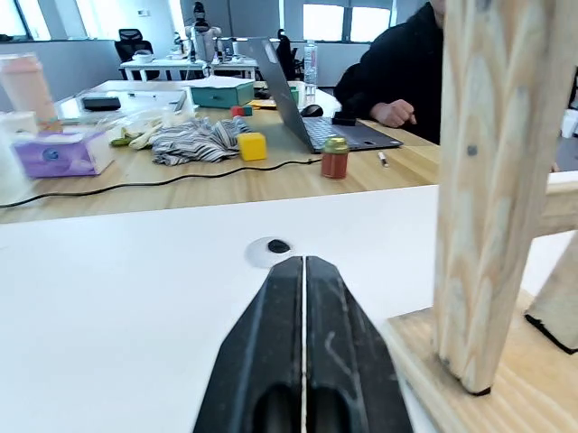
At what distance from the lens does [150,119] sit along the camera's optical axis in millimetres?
731

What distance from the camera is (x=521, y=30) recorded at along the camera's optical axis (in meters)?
0.08

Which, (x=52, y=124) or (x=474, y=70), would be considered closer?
(x=474, y=70)

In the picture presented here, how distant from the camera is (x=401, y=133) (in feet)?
2.62

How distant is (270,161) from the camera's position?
0.60m

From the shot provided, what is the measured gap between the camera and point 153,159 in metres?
0.58

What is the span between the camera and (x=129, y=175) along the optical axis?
1.699 ft

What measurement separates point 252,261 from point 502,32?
26.9 centimetres

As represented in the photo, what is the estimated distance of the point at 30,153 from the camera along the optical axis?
48.8cm

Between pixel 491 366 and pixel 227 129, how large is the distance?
66.1 centimetres

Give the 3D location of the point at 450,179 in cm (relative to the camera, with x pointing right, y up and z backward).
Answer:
(7.1, 2.7, -12.7)

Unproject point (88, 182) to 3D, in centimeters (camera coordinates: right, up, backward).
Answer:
(-37.2, 9.6, -48.8)

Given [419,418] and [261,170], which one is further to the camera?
[261,170]

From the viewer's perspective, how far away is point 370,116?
915 millimetres

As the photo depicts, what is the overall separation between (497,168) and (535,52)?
0.04 m

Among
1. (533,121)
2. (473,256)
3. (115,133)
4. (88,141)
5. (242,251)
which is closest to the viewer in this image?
(533,121)

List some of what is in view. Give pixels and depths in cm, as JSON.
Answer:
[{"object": "upright leg", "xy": [491, 179], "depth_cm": 11.0}]

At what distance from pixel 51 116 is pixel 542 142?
95.6cm
